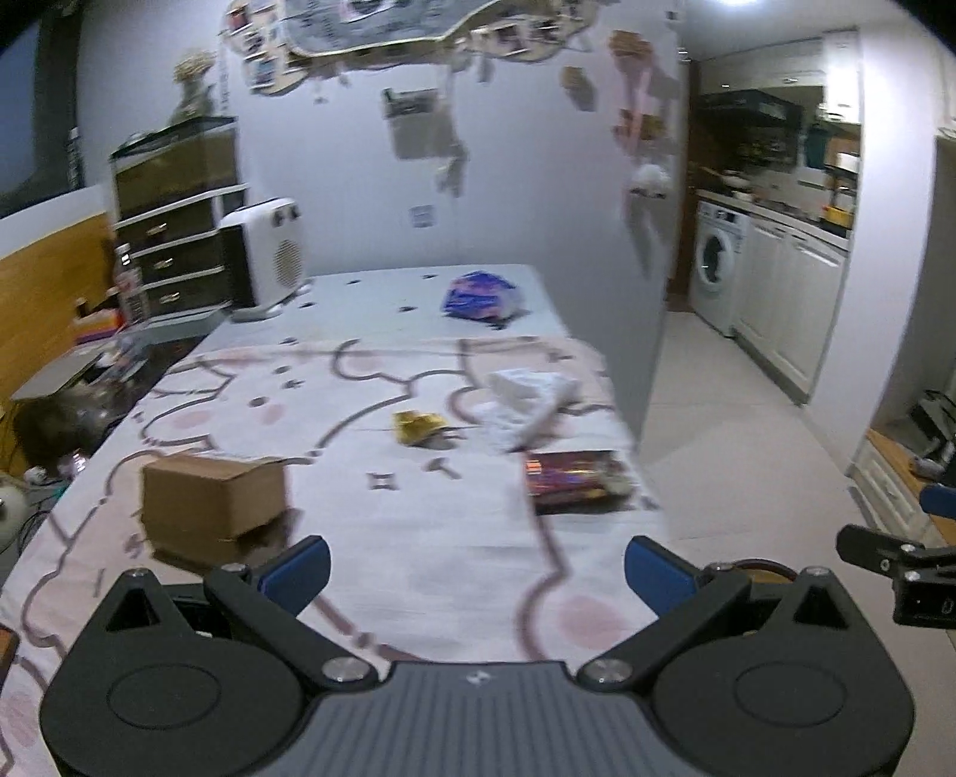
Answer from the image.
Q1. Should I advise someone starting from the white fan heater to search to the right in the image for the dark red snack packet at pixel (571, 482)?
A1. Yes

Q2. If my eyes are on the dark red snack packet at pixel (571, 482) and I'm where the camera is, should I glance left or right to spot the white fan heater?
A2. Left

Q3. Of the statements the gold wrapper is nearer or the white fan heater is nearer, regarding closeness to the lens, which one is an error?
A3. The white fan heater is nearer

